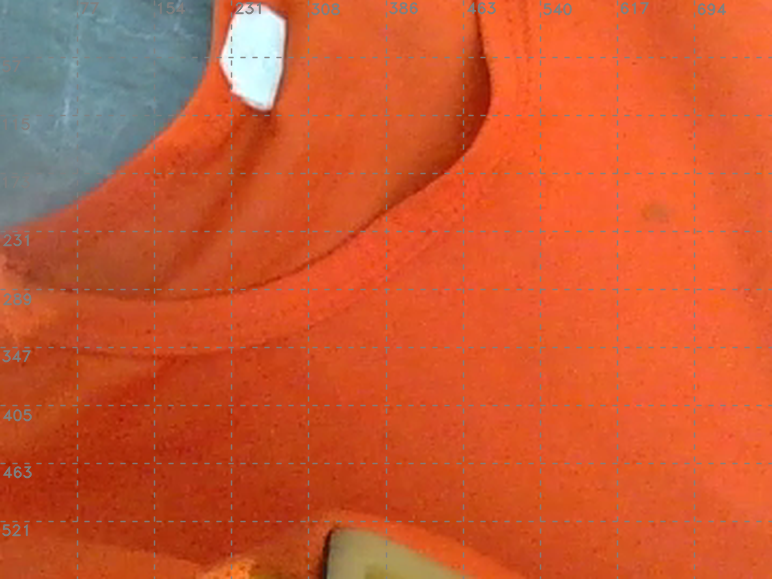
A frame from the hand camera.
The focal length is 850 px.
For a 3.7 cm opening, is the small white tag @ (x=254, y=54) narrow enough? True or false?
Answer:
True.
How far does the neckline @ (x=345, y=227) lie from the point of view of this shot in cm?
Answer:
23.0
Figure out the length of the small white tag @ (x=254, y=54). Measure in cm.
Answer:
2.5
